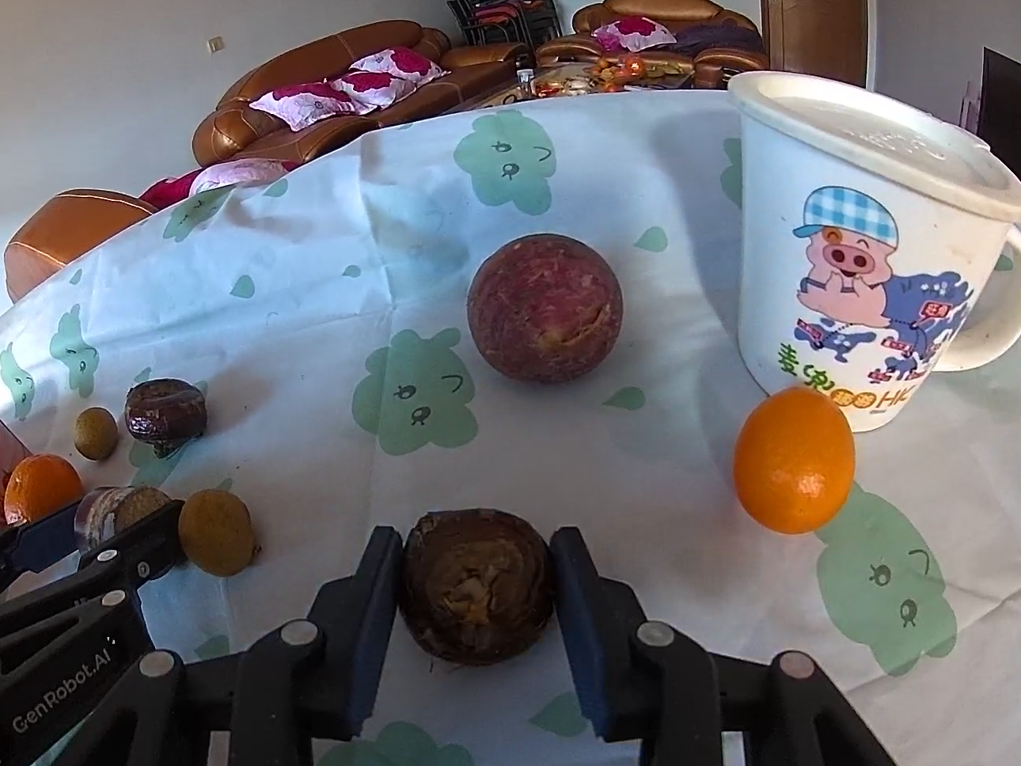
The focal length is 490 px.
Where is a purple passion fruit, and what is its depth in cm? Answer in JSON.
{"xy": [544, 307], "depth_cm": 13.8}
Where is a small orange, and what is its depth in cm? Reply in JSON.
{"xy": [794, 463], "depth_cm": 10.1}
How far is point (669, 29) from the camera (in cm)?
230.2
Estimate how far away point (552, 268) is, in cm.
13.9
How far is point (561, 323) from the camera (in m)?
0.14
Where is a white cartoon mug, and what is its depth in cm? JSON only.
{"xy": [863, 252], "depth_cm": 8.3}
